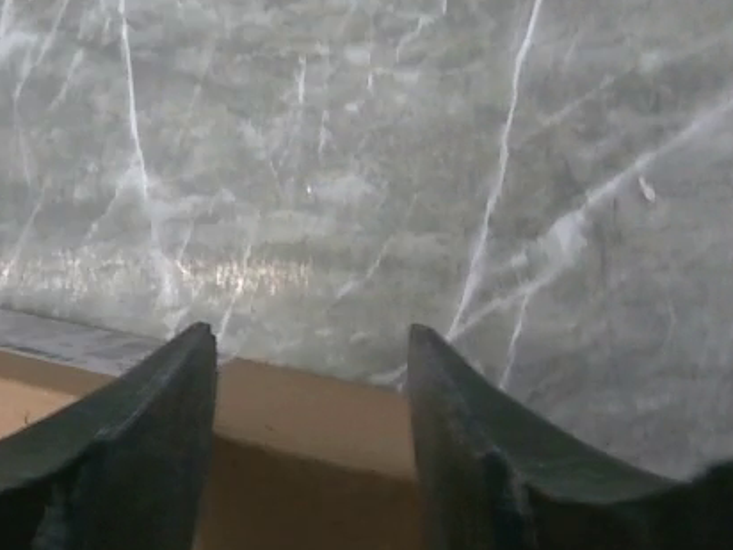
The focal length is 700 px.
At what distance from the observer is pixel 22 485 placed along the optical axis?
0.066 meters

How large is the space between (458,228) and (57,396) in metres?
0.142

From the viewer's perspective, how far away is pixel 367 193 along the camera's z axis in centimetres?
24.6

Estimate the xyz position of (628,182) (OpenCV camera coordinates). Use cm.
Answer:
(8.8, -3.1, 23.9)

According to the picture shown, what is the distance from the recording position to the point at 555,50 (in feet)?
0.796

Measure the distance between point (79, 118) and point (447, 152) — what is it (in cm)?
13.8

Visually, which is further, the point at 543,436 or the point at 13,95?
the point at 13,95

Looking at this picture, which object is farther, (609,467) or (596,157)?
(596,157)

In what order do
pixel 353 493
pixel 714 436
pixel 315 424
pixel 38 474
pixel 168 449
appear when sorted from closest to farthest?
1. pixel 38 474
2. pixel 168 449
3. pixel 353 493
4. pixel 315 424
5. pixel 714 436

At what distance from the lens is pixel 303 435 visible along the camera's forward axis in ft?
0.525

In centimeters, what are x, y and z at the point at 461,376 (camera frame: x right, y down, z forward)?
(1.5, 1.6, 11.5)

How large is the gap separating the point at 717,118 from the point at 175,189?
189 mm

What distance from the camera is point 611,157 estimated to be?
239mm

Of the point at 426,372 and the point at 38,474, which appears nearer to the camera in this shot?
the point at 38,474

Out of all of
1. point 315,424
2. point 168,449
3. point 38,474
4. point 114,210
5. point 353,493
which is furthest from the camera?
point 114,210

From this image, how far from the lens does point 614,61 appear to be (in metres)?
0.241

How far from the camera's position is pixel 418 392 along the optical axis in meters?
0.135

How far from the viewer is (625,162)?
23.9cm

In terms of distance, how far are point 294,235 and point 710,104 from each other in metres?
0.148

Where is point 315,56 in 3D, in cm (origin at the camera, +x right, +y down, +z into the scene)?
(-1.8, -7.9, 25.0)

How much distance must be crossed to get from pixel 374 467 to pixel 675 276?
138 millimetres

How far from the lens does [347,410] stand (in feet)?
0.639

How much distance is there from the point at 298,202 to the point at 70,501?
0.184 metres
